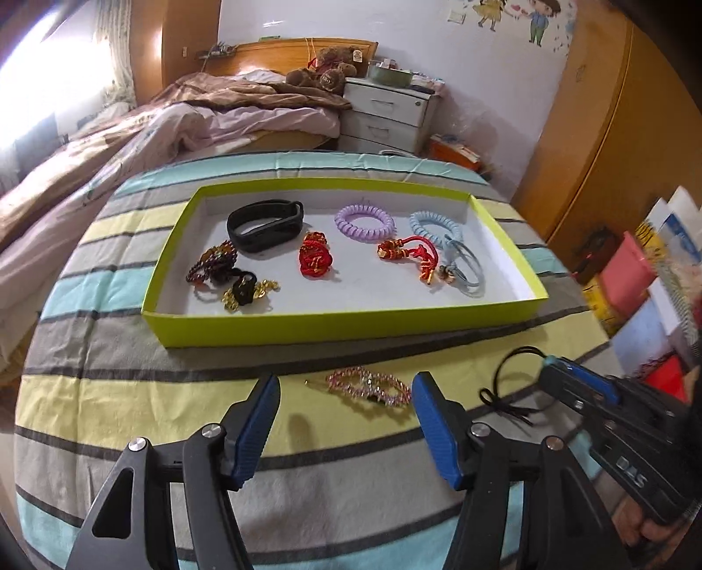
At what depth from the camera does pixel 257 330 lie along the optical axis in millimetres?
137

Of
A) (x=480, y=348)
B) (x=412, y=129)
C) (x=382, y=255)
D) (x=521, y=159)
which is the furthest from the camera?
(x=521, y=159)

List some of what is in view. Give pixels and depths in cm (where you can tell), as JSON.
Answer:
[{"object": "wooden wardrobe", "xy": [614, 145]}, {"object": "black band", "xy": [265, 225]}, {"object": "lime-green tray", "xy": [342, 324], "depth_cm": 14.4}, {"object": "pink rhinestone hair clip", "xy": [371, 387], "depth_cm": 14.6}]

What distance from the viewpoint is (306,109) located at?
842mm

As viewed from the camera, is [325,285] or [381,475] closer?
[381,475]

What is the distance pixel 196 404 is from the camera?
0.405 feet

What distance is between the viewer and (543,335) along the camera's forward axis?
188mm

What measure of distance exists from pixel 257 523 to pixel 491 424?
142 mm

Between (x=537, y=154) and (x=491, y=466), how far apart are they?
1609 mm

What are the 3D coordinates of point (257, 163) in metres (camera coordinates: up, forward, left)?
(0.185, 0.299, 0.117)

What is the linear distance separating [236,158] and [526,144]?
1.59 meters

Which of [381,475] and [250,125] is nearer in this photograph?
[381,475]

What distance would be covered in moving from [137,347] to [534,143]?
1.79 meters

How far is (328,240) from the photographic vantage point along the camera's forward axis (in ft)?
0.70

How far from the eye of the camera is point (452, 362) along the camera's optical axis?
0.16m

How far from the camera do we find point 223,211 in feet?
0.73

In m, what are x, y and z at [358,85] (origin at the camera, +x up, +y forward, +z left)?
(0.988, 0.900, -0.047)

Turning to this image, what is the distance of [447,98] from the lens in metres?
1.09
